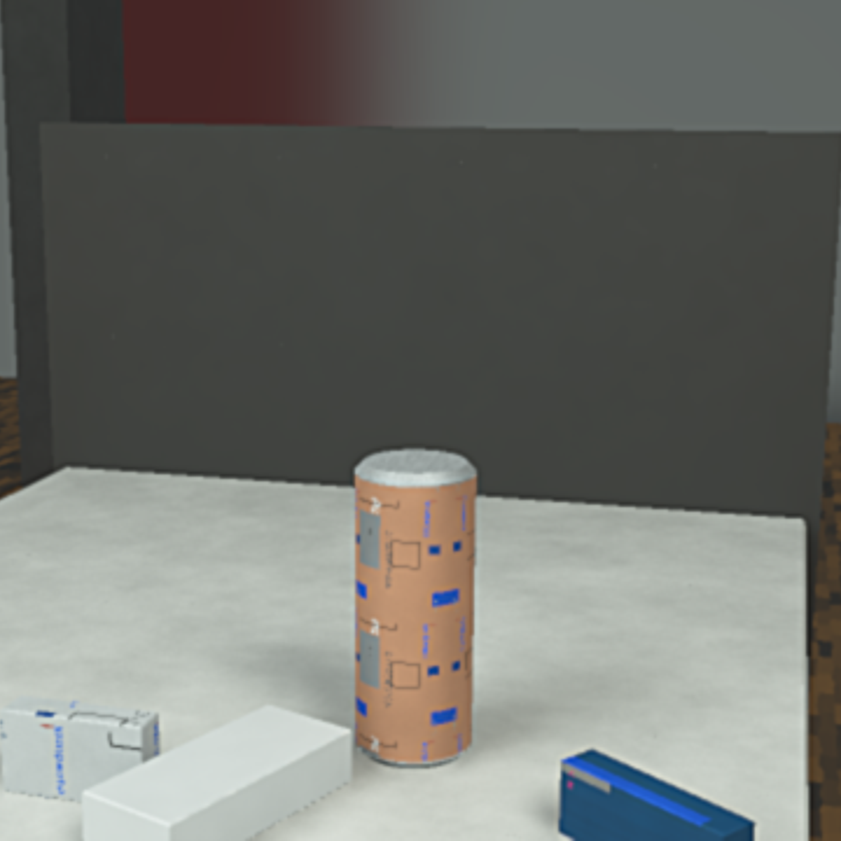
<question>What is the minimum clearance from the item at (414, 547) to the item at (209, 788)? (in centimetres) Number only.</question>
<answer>1.9</answer>
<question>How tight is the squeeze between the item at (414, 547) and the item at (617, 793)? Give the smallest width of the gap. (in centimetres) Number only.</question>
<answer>7.4</answer>
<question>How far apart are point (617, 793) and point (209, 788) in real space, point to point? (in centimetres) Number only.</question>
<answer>15.9</answer>
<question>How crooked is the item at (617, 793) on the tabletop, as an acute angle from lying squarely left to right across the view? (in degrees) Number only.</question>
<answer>50</answer>
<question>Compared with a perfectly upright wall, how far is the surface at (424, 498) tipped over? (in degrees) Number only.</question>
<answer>0</answer>
